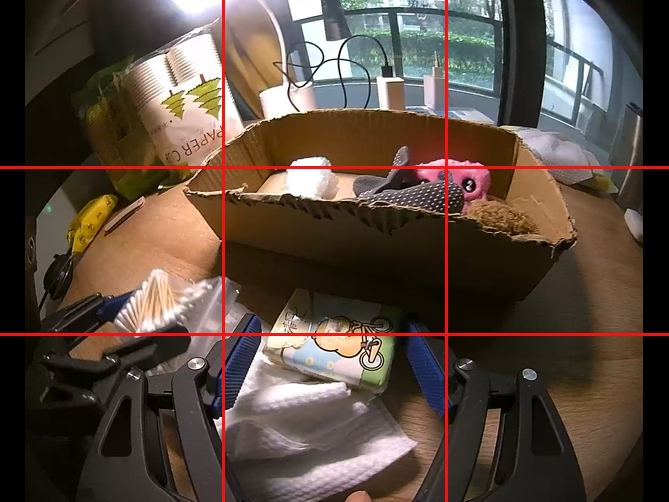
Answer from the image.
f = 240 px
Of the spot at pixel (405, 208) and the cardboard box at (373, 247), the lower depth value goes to the spot at pixel (405, 208).
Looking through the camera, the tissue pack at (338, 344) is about 10.7 cm away.
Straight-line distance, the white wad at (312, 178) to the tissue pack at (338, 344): 11.9 cm.
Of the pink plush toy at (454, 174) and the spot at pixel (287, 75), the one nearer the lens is the pink plush toy at (454, 174).
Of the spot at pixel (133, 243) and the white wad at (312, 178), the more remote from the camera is the spot at pixel (133, 243).
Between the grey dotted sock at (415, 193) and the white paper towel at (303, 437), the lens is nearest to the white paper towel.
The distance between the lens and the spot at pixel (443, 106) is 27.8 cm.
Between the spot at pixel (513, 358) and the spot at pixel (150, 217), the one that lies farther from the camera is the spot at pixel (150, 217).
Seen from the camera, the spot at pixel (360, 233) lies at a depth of 12.0 cm.
